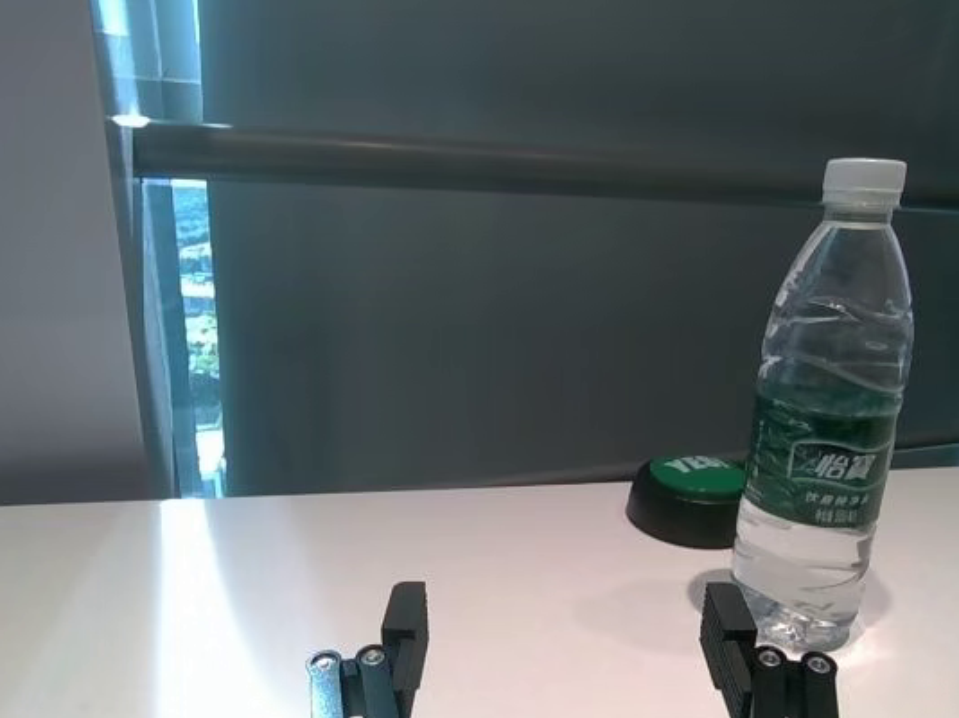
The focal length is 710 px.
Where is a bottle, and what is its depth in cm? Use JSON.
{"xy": [841, 327], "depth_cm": 28.8}
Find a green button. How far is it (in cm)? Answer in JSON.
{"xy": [697, 474], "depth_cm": 44.7}
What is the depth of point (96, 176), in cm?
43.4
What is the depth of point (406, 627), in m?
0.15
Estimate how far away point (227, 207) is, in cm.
81.3
